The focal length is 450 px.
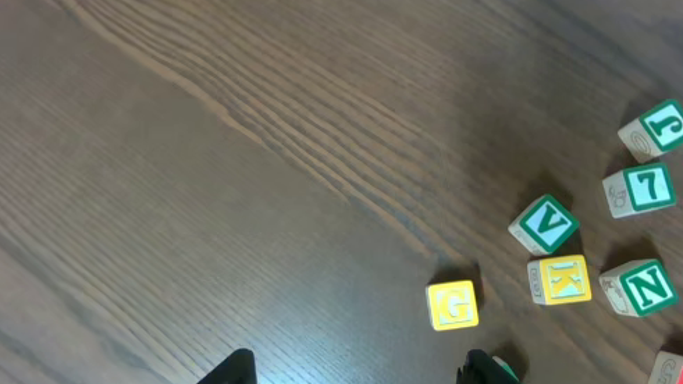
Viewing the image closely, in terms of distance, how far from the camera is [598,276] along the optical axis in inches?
12.47

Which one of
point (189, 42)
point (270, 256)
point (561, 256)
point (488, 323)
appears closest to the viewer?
point (561, 256)

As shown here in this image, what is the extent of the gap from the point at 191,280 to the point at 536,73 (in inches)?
12.34

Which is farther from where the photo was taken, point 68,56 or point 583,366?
point 68,56

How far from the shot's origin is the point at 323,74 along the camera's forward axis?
372 mm

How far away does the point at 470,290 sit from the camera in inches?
11.68

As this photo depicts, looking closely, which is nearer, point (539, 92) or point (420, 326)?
point (420, 326)

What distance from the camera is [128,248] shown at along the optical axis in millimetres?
362

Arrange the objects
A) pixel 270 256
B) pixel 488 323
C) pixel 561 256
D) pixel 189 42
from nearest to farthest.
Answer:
pixel 561 256 → pixel 488 323 → pixel 270 256 → pixel 189 42

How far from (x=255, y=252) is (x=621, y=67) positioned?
1.037 feet

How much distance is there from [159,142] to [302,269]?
159 mm

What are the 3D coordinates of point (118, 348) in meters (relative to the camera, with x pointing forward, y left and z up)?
(0.347, 0.173, -0.122)

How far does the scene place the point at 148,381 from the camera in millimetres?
339

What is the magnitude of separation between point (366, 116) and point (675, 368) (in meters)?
0.275

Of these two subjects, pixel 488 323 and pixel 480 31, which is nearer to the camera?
pixel 488 323

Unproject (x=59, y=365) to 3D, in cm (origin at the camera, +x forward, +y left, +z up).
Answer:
(35.0, 22.1, -13.6)

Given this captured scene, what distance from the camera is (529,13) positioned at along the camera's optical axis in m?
0.363

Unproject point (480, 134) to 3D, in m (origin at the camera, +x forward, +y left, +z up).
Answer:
(0.348, -0.107, 0.044)

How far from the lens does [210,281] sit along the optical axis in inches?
13.74

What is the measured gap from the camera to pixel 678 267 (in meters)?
0.311

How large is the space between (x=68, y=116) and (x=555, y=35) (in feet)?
1.334

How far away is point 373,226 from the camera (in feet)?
1.125

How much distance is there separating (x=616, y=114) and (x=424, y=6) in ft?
0.565
